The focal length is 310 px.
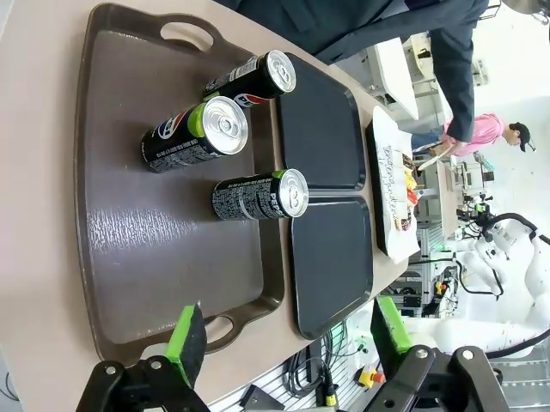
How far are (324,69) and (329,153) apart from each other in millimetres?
207

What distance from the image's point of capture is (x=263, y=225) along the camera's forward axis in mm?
458

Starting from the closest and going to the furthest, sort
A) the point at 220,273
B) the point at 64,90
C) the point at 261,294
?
the point at 64,90, the point at 220,273, the point at 261,294

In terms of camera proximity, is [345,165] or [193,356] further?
[345,165]

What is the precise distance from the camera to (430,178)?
233.4cm

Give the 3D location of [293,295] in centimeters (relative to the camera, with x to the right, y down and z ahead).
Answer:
(3.1, 14.5, 51.4)

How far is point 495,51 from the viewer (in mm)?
2504

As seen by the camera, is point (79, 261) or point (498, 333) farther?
point (498, 333)

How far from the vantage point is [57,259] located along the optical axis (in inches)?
9.38

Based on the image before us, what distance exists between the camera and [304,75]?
0.585m

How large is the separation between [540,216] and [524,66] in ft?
5.391

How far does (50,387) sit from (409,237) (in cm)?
98.4

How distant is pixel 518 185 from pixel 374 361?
9.430 feet

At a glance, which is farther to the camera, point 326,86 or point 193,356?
point 326,86

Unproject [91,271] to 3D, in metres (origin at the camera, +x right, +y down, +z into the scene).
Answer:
(-0.178, 0.059, 0.262)

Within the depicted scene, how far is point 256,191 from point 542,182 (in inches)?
142.04

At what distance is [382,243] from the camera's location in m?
0.831

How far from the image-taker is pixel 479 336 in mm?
762

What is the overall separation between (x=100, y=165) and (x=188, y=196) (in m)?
0.116

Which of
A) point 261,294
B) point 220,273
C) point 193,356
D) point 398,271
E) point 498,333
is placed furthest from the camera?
point 398,271

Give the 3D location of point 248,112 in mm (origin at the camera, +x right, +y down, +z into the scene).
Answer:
(-40, -149, 455)

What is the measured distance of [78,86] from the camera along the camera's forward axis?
0.256 meters

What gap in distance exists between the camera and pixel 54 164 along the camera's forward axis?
241 millimetres
